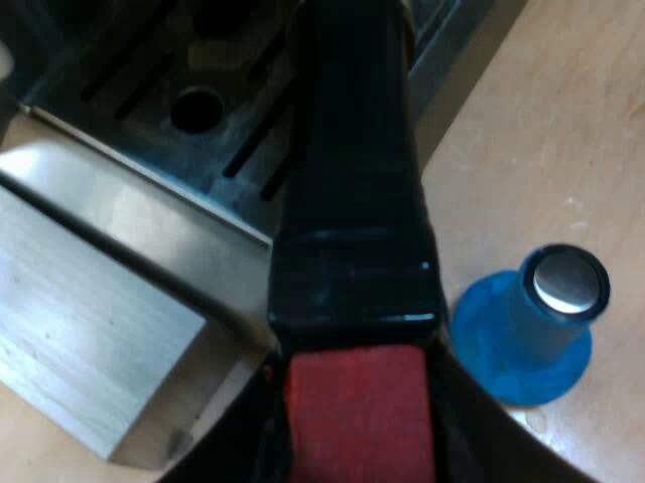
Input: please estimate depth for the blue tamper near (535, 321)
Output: 178 mm or so.
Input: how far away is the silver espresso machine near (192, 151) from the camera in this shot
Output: Roughly 211 mm from the viewpoint.
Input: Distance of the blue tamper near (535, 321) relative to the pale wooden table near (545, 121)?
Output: The distance is about 128 mm.
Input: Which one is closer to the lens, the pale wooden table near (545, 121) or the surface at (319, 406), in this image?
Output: That's the surface at (319, 406).
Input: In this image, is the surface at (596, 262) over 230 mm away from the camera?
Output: nope
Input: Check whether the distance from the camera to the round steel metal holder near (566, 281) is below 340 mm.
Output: yep
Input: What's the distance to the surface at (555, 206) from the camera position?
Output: Around 257 mm.
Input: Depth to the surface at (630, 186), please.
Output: The surface at (630, 186) sits about 258 mm away.
